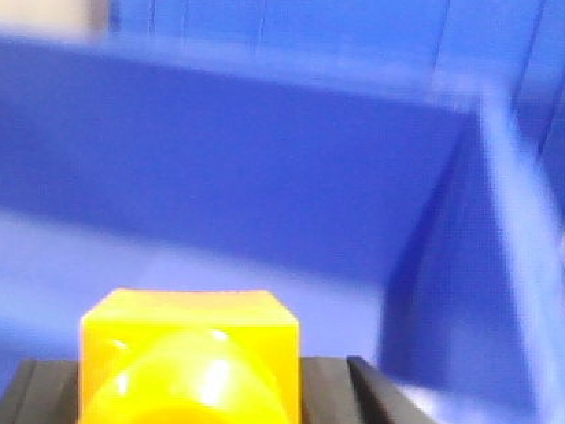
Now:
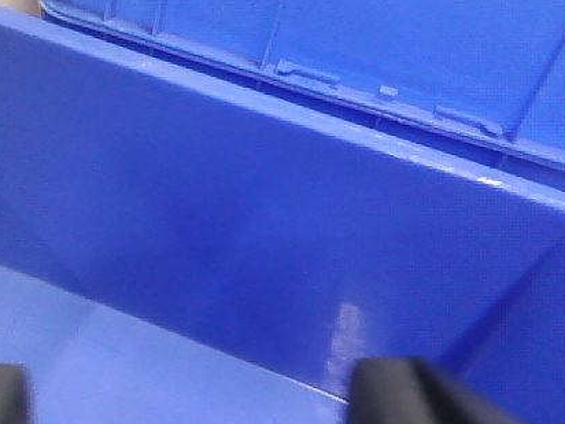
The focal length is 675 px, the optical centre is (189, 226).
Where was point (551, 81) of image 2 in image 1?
[455, 30]
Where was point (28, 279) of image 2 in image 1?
[108, 236]
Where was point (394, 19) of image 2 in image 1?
[341, 6]
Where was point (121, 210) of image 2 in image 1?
[171, 164]
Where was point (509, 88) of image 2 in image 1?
[428, 40]
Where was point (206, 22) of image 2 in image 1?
[215, 30]
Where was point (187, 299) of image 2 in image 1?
[226, 227]
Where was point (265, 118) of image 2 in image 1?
[261, 75]
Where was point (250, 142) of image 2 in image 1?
[254, 94]
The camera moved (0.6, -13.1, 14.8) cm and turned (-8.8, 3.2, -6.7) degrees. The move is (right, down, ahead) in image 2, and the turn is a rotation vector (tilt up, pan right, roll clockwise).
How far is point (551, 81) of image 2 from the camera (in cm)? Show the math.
Match in image 1: (455, 30)
Lens distortion: small
Corrected for the turn = (455, 30) rotated by (8.8, -3.2, 6.7) degrees = (453, -50)
Disparity in y = -50 - 81 = -131 px
Pixels from centre = -50 - 226 = -276 px
Depth = (focal length * move down - pixels from centre * move ahead) / disparity = (675 * (-13.1) - (-276) * 14.8) / (-131) = (-8842.5 - (-4084.8)) / (-131) = -4757.7 / (-131) = 36.3 cm
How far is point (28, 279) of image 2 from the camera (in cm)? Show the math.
Match in image 1: (108, 236)
Lens distortion: small
Corrected for the turn = (108, 236) rotated by (8.8, -3.2, 6.7) degrees = (74, 120)
Disparity in y = 120 - 279 = -159 px
Pixels from centre = 120 - 226 = -106 px
Depth = (focal length * move down - pixels from centre * move ahead) / disparity = (675 * (-13.1) - (-106) * 14.8) / (-159) = (-8842.5 - (-1568.8)) / (-159) = -7273.7 / (-159) = 45.7 cm
